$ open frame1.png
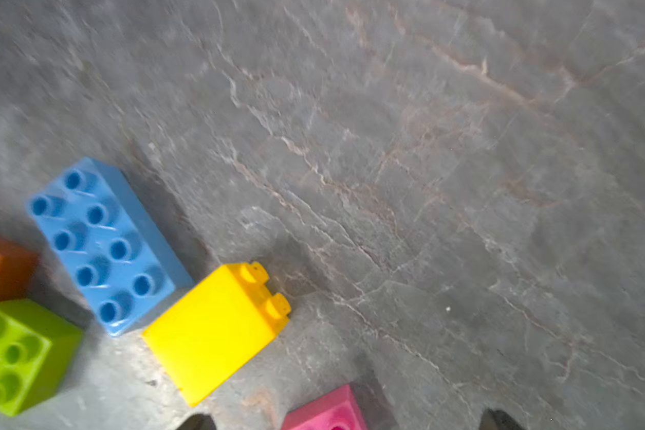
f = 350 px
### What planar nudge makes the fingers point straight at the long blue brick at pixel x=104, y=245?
It needs 9.9 centimeters left and 2.1 centimeters up.

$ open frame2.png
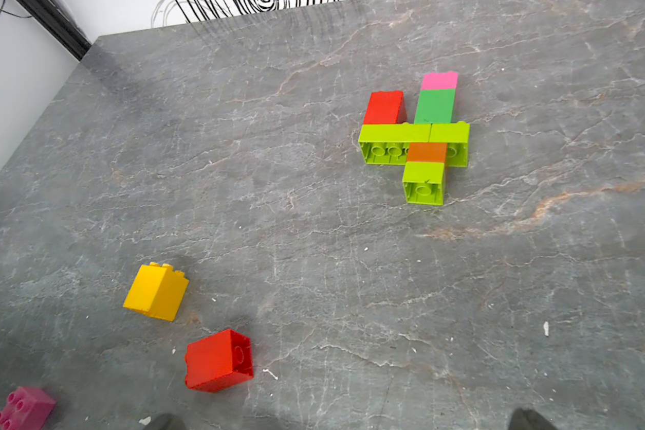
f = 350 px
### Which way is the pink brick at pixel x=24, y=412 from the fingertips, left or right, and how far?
28.7 centimeters left, roughly.

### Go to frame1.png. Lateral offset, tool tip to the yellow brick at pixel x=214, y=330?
Around 4.9 centimeters left.

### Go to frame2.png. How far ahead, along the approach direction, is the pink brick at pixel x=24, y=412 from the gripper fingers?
14.1 centimeters or so.

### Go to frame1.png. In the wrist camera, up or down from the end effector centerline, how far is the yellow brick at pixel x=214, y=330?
Around 0.2 centimeters up, I think.

